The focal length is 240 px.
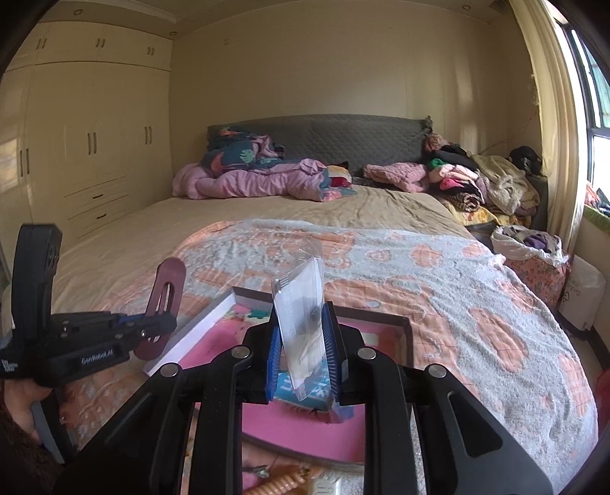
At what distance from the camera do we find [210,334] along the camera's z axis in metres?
0.328

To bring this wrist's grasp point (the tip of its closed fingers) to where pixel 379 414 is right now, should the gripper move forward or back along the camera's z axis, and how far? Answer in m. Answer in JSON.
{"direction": "back", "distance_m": 0.081}

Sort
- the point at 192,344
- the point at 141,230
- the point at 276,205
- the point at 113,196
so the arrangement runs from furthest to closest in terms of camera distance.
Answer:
the point at 113,196 → the point at 276,205 → the point at 141,230 → the point at 192,344

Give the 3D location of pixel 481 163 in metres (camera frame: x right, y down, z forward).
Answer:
(1.344, -0.650, 1.290)

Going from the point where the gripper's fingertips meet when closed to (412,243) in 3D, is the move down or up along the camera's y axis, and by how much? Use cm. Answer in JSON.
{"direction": "up", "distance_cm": 5.6}

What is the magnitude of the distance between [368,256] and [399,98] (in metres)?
1.950

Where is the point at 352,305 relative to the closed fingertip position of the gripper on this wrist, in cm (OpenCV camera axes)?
(8.5, 6.1, 26.6)

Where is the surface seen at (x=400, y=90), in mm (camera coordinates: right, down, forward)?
(902, -1490, 1662)

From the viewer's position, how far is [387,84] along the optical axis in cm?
167.1

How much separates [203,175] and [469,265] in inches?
61.27

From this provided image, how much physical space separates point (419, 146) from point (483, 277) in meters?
1.615

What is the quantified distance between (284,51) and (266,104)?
63.5 centimetres

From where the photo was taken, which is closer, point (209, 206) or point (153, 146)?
point (209, 206)

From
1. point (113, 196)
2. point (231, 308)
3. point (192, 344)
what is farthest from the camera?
point (113, 196)

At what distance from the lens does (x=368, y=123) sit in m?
1.747

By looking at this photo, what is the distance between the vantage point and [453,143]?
151.5 cm

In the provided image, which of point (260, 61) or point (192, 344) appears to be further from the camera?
point (260, 61)

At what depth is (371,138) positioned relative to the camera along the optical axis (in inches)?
69.22

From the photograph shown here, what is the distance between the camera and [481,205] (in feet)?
3.973

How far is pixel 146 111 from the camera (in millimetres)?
1871

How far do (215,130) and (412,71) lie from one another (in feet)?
6.677

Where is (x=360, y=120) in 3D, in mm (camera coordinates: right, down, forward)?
(497, -1131, 1776)

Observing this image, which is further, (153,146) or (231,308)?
(153,146)

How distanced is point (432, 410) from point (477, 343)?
340 millimetres

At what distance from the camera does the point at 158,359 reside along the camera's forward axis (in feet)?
0.776

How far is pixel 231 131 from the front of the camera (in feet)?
5.312

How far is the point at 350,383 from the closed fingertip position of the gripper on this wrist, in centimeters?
6.4
